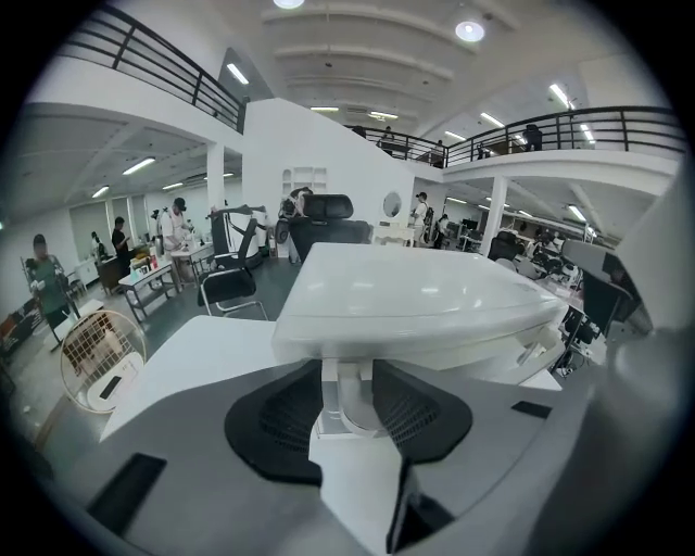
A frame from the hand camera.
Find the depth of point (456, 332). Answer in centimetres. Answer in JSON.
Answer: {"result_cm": 11.7}
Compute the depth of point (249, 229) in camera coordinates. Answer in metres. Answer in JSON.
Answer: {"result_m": 1.321}
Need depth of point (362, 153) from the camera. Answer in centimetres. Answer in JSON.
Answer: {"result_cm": 311.7}
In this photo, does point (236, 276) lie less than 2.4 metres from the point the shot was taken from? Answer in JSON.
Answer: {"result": true}
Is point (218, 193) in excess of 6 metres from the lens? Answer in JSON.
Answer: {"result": false}
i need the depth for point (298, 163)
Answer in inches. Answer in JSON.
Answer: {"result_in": 119.9}
